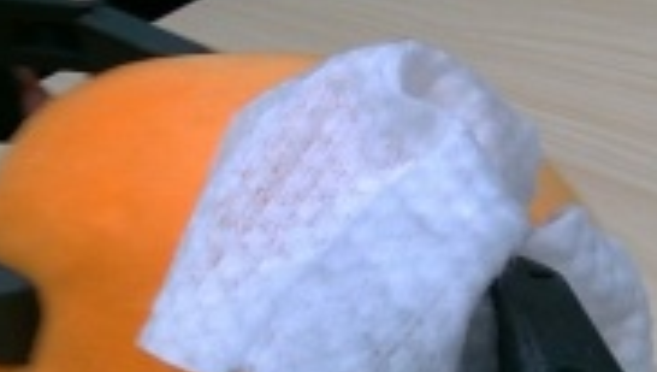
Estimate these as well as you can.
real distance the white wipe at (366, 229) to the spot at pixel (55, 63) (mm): 133
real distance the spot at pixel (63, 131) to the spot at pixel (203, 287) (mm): 67
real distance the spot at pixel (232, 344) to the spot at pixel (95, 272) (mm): 39
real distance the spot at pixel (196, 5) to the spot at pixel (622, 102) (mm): 368
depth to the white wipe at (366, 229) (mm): 83
